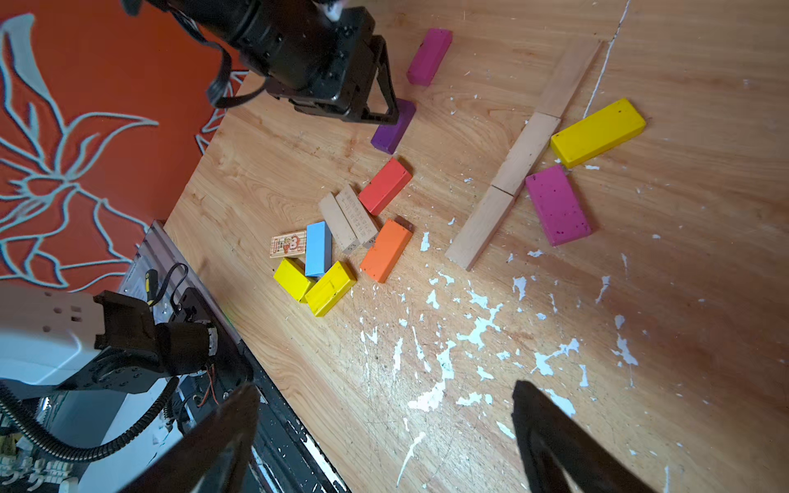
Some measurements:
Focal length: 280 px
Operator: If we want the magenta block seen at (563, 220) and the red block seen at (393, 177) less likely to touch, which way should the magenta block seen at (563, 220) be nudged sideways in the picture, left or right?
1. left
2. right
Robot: 2.
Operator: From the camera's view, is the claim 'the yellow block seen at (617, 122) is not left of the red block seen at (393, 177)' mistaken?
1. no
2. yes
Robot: 1.
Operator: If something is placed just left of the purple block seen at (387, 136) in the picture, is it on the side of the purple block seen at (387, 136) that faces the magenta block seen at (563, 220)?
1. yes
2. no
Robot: 2.
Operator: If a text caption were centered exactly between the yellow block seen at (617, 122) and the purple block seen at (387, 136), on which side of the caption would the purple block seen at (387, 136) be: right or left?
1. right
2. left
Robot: 2.
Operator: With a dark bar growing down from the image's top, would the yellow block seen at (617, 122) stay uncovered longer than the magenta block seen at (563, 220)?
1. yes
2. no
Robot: 2.
